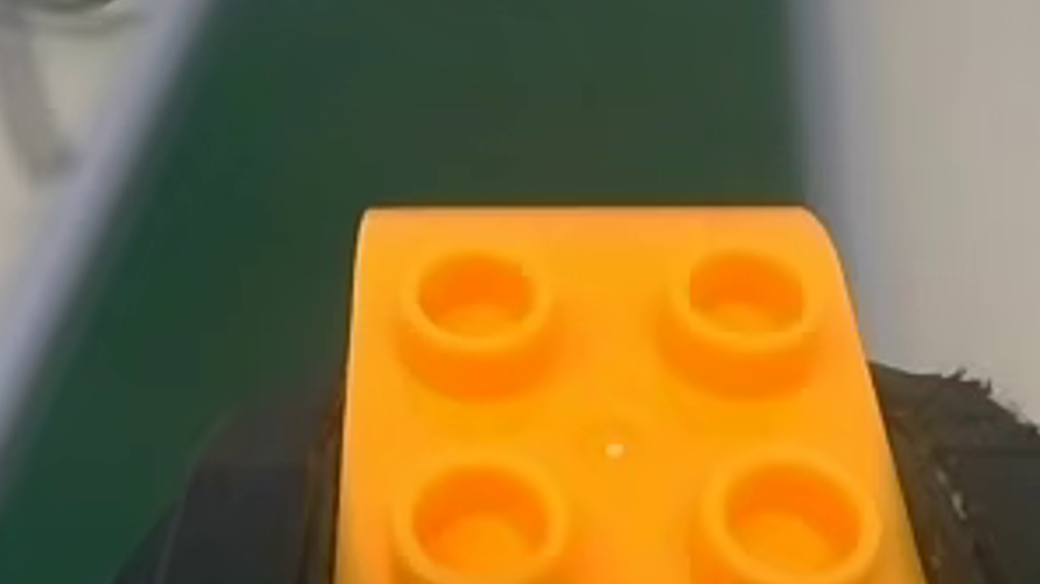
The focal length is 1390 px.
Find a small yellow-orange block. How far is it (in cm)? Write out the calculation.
Location: (614, 487)
Endpoints: (337, 559), (915, 559)
Apparent size = 915 - 337 = 578 px
Physical size: about 3.1 cm
Distance from the camera = focal length * physical size / apparent size = 1390 * 3.1 / 578 = 7.5 cm
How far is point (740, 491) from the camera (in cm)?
7.4
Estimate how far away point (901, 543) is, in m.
0.075
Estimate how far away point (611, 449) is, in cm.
7.9
